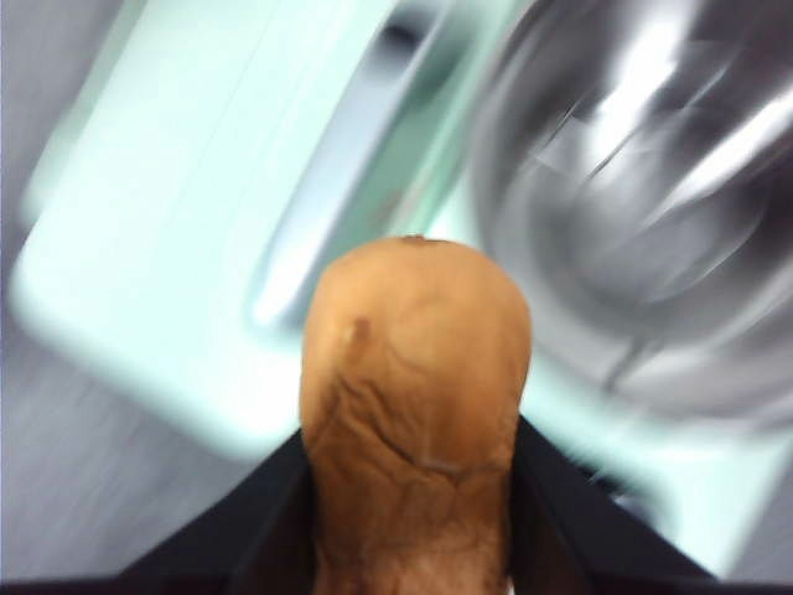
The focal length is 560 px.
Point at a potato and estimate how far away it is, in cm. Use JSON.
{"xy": [414, 397], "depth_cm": 7.9}
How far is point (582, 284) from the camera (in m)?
0.238
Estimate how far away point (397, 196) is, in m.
0.238
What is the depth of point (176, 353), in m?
0.252
